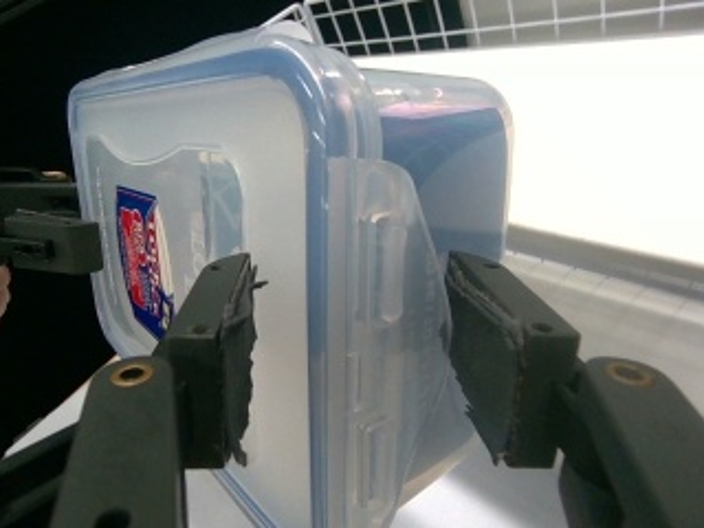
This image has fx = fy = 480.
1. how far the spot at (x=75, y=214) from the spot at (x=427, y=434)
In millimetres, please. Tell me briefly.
~226 mm
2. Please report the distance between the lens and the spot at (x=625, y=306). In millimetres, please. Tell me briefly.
379 mm.
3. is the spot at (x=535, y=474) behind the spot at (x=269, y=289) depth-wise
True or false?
True.
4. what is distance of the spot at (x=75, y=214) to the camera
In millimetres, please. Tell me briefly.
Somewhere near 255 mm.
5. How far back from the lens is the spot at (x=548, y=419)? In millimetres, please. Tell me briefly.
Its depth is about 77 mm.
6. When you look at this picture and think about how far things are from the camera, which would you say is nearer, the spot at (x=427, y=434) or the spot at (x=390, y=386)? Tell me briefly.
The nearer one is the spot at (x=390, y=386).
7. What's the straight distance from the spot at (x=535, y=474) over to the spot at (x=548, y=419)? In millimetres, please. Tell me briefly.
It's about 274 mm.
